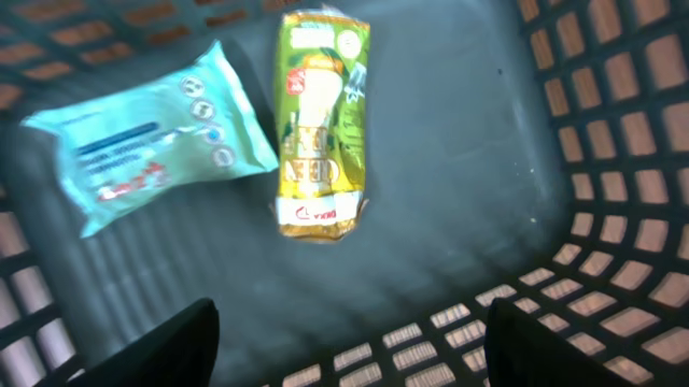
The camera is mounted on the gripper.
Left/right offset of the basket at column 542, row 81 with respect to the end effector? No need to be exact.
Estimate: 14cm to the right.
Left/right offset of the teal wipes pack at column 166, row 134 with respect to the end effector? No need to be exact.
Estimate: 11cm to the left.
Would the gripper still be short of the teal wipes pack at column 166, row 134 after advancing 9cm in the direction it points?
Yep.
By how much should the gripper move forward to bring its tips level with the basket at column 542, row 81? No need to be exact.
Still 20cm.
